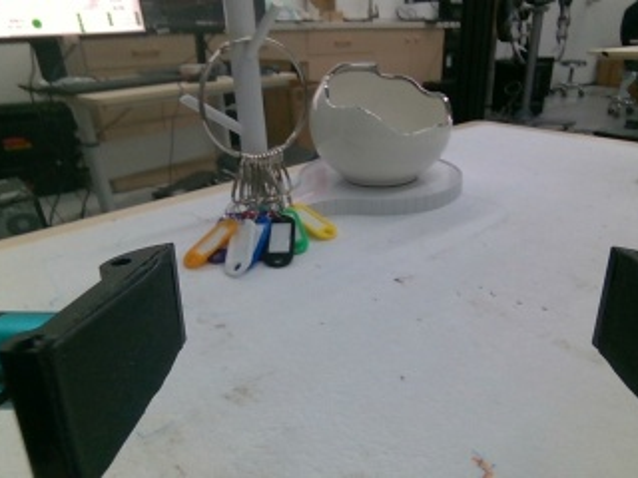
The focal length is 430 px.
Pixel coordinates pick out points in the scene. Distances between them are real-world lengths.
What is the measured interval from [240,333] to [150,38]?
212.4 cm

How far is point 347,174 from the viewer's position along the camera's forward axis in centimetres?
39.9

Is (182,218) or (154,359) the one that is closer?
(154,359)

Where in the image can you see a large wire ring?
(252, 96)

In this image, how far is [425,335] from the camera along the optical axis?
222 mm

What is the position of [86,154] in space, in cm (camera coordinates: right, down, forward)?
(-85.5, -31.3, 163.3)

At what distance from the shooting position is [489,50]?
6.189ft

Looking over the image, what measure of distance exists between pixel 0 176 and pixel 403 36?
235.0 cm

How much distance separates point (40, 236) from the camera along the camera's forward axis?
0.380m

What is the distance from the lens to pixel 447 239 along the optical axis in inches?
13.01

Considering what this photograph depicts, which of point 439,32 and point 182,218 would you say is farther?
point 439,32

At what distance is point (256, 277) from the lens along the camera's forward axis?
0.289m

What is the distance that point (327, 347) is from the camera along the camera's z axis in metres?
0.217

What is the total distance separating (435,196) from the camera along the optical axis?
392 millimetres

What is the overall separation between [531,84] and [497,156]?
325.3 cm

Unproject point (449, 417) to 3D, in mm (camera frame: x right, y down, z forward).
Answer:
(53, 72, 171)

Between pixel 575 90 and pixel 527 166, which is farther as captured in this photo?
pixel 575 90

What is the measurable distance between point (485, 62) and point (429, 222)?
185.3 cm
